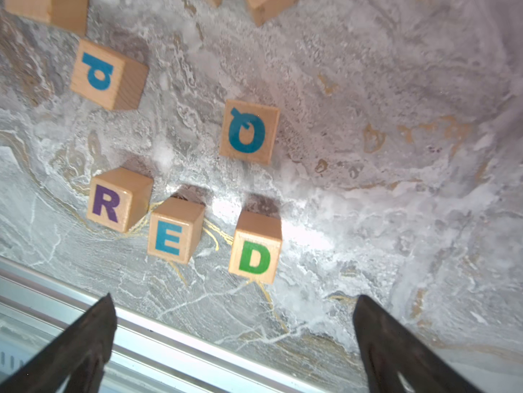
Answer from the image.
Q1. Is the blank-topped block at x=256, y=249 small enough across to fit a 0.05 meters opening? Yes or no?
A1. Yes.

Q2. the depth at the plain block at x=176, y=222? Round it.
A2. Approx. 0.15 meters.

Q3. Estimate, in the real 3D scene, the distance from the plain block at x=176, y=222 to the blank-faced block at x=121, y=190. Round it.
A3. Approx. 0.04 meters.

